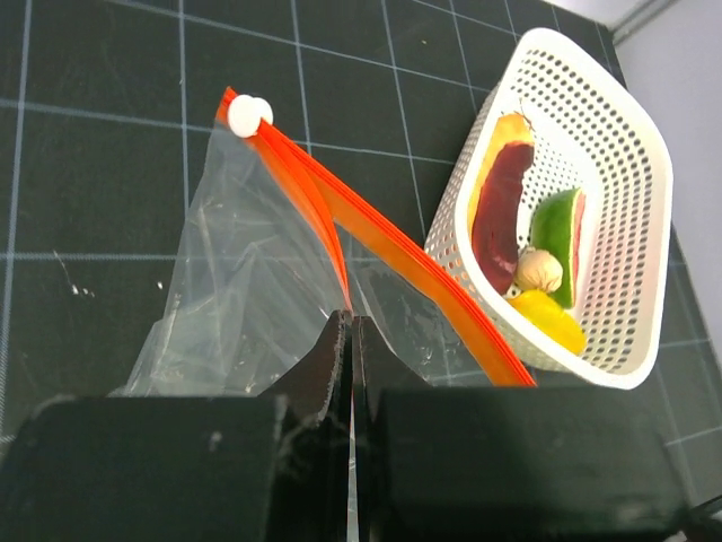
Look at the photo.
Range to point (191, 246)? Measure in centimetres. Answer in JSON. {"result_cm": 32}
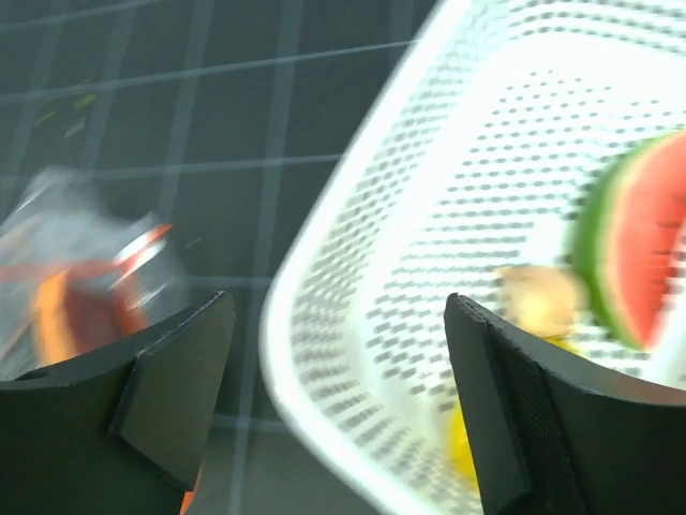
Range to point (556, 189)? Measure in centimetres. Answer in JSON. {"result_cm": 30}
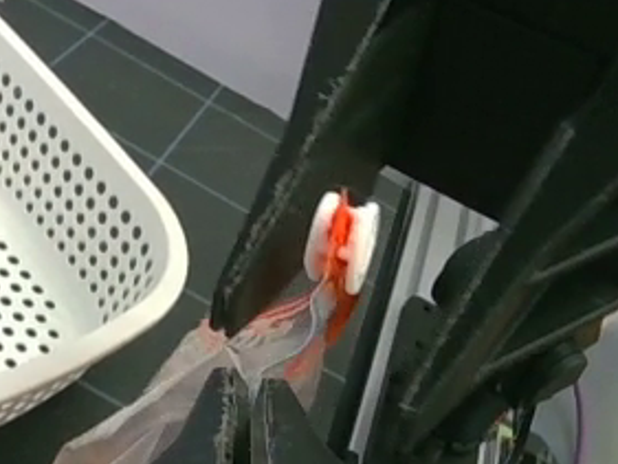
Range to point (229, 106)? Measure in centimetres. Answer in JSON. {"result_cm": 71}
